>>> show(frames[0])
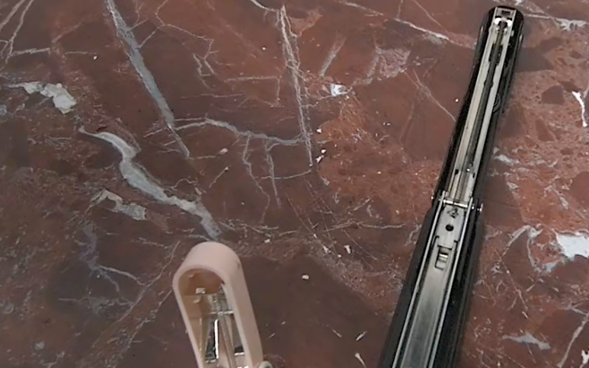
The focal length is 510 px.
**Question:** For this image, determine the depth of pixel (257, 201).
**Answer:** 30.4 centimeters

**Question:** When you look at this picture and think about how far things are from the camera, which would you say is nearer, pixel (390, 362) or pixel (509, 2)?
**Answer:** pixel (390, 362)

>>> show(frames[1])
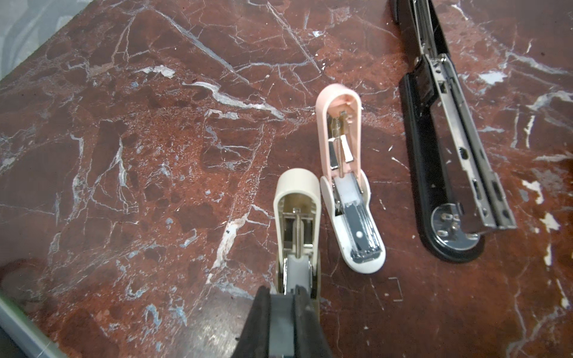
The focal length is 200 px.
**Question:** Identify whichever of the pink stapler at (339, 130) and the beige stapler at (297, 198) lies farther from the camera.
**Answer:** the pink stapler

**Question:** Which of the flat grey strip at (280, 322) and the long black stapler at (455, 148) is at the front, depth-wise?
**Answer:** the flat grey strip

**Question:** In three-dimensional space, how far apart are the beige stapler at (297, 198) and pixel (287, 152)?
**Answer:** 8.7 centimeters

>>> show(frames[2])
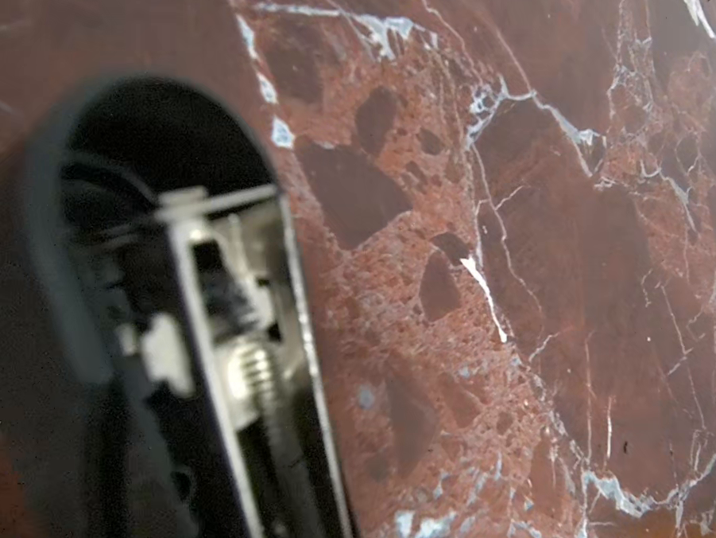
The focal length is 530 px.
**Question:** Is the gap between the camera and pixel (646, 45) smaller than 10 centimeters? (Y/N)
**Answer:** N

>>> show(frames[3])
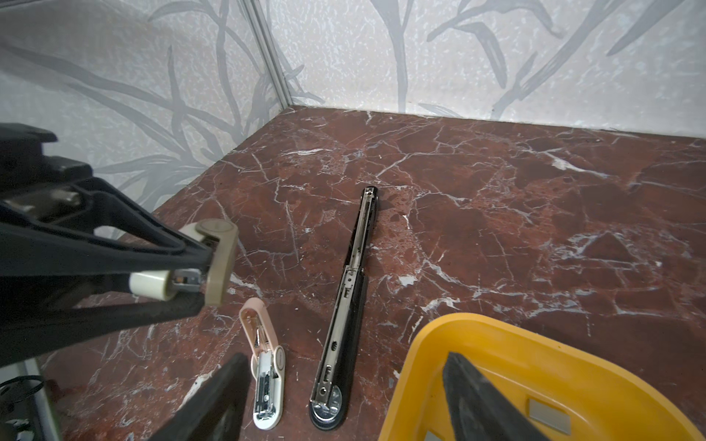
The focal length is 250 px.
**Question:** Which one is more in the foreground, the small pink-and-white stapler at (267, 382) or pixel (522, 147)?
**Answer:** the small pink-and-white stapler at (267, 382)

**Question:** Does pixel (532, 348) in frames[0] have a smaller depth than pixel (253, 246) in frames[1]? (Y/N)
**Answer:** N

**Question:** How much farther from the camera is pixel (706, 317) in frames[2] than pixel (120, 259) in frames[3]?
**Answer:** 12.8 centimeters

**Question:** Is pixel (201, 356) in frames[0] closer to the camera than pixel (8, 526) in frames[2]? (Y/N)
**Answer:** N

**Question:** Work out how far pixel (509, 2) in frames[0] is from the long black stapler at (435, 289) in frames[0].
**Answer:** 22.9 centimeters

